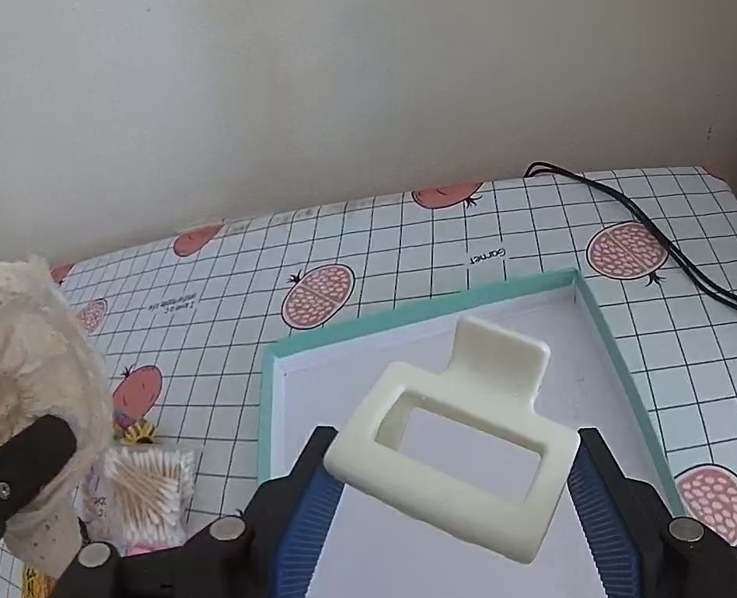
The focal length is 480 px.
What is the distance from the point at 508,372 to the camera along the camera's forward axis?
105 mm

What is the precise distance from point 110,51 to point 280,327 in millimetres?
368

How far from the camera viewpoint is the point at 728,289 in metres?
0.279

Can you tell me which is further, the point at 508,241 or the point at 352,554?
the point at 508,241

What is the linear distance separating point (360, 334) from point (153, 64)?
367 millimetres

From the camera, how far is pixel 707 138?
393 millimetres

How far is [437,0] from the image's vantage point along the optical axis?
0.356 metres

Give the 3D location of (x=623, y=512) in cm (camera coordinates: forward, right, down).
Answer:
(7.2, 4.6, 4.0)

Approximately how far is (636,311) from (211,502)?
330 mm

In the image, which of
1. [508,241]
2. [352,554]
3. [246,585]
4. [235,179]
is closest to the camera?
[246,585]

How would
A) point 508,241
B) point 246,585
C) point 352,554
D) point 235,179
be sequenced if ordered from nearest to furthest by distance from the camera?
1. point 246,585
2. point 352,554
3. point 508,241
4. point 235,179

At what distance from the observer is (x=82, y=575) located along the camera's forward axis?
0.202 feet

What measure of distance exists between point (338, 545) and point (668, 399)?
22.4cm

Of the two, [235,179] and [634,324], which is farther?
[235,179]

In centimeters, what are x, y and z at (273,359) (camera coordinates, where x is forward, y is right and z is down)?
(34.5, -7.1, 4.4)

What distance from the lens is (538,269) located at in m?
0.353

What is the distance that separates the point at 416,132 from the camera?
1.514ft

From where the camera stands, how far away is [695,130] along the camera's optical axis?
15.39 inches

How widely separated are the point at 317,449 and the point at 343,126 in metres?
0.421

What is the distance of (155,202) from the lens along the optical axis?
1.841 feet

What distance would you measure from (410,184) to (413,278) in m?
0.166

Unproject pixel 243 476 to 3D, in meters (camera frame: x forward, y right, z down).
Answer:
(0.308, -0.090, 0.122)

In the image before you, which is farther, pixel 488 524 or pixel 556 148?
pixel 556 148
